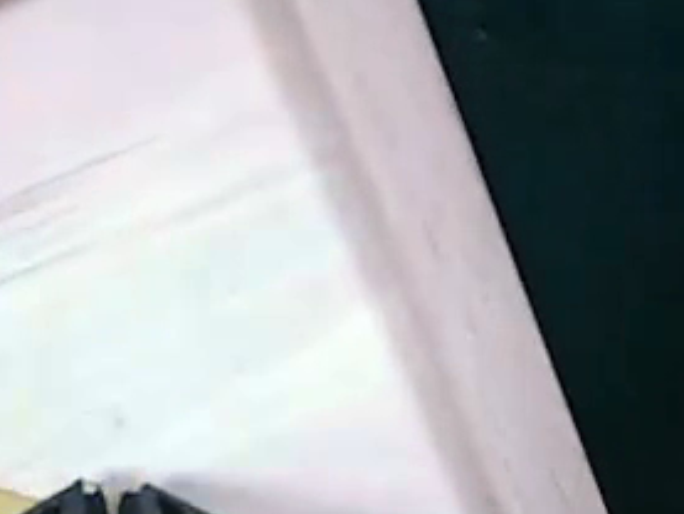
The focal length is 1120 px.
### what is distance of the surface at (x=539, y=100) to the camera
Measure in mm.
127 millimetres or so.

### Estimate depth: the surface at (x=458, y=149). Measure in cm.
Roughly 12.5 centimetres from the viewpoint.

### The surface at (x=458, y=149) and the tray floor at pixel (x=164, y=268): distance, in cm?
~3.4 centimetres

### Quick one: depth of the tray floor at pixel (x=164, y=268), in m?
It's roughly 0.124 metres from the lens.

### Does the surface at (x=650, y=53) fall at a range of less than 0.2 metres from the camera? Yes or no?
Yes.

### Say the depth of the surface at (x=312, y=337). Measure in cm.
The surface at (x=312, y=337) sits about 12.9 centimetres away.

